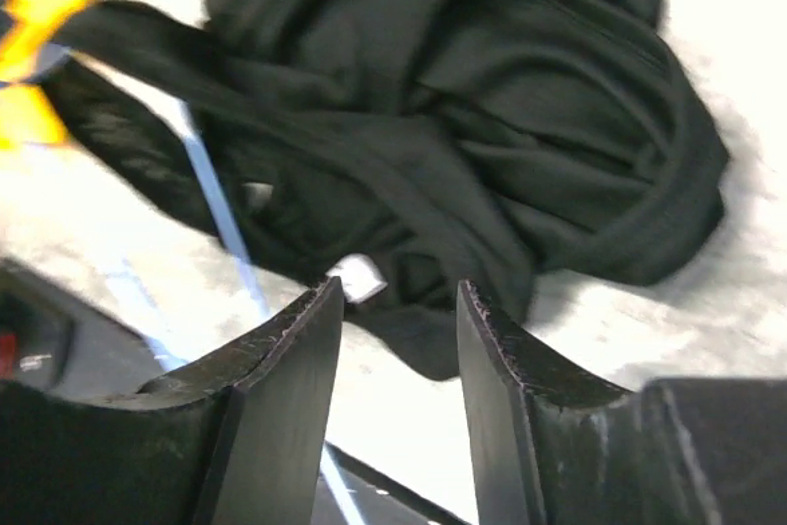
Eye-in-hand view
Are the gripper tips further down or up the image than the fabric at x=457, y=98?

Down.

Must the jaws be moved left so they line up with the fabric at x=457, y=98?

No.

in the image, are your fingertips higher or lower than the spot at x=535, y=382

Higher.

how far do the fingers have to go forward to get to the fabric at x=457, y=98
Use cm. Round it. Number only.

11

